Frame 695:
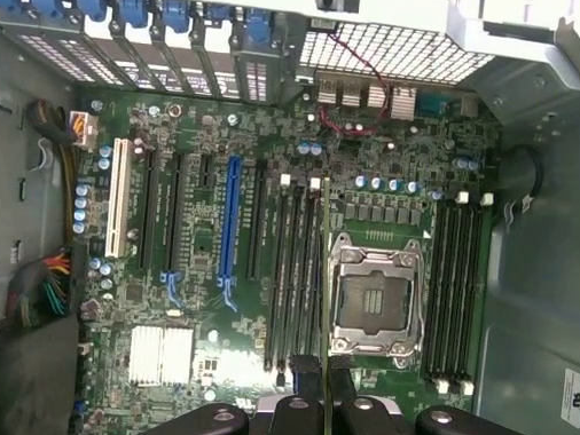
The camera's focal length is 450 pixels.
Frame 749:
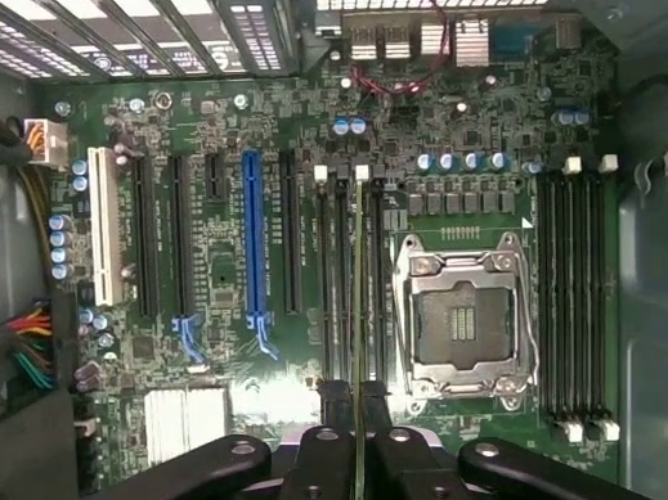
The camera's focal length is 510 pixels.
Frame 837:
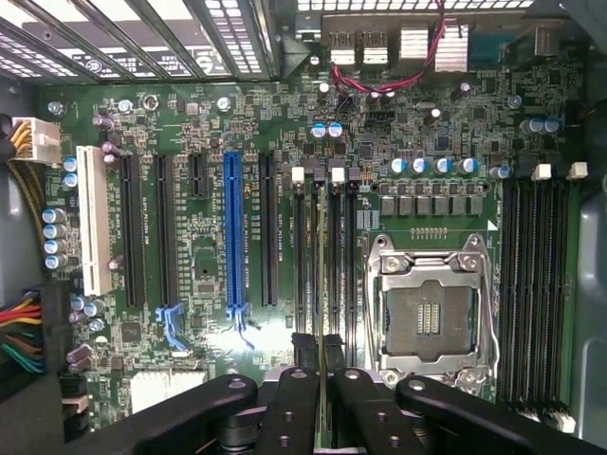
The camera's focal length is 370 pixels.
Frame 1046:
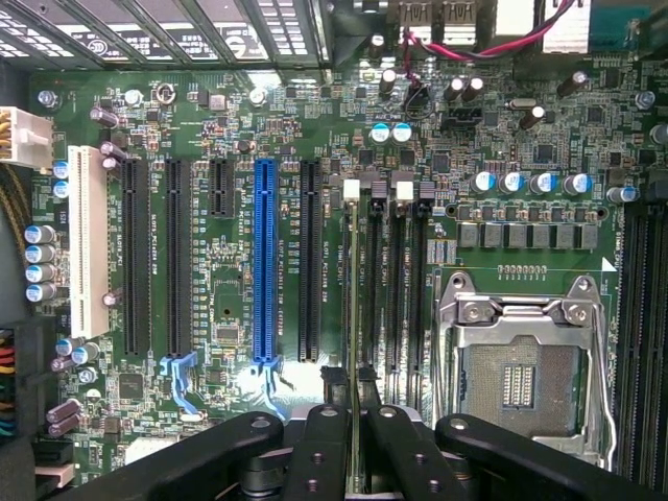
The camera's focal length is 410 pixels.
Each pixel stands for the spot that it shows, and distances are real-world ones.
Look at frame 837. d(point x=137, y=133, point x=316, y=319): 155 mm.
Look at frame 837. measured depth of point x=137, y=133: 222 mm.
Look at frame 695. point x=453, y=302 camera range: 354 mm.
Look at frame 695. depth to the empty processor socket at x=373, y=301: 351 mm.
